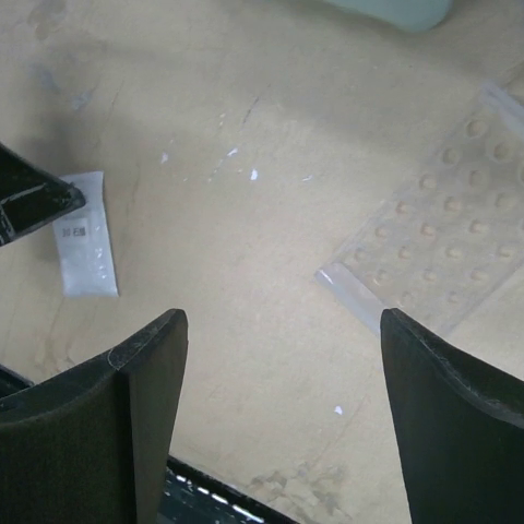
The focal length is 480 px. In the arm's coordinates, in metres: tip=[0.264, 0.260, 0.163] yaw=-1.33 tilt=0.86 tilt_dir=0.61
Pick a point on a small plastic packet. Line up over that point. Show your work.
Small plastic packet: pixel (81, 229)
Spot straight below the gripper: (381, 268)
Offset right in the image ≈ -0.235 m
Offset up in the image ≈ 0.023 m
Image right, in the arm's axes = (cos(yaw), sin(yaw)) = (cos(-1.33), sin(-1.33)) = (0.238, -0.971)
Image up, in the arm's axes = (-sin(yaw), cos(yaw)) = (0.971, 0.238)
Move = offset right * image right + offset up * image up = -0.235 * (0.238, -0.971) + 0.023 * (0.971, 0.238) = (-0.034, 0.234) m
Goal = tip + move = (0.264, 0.260) + (-0.034, 0.234) = (0.230, 0.494) m
Length of the move = sqrt((-0.034)^2 + 0.234^2) = 0.236 m
Lined up already (within 0.02 m)? 0.236 >= 0.02, so no
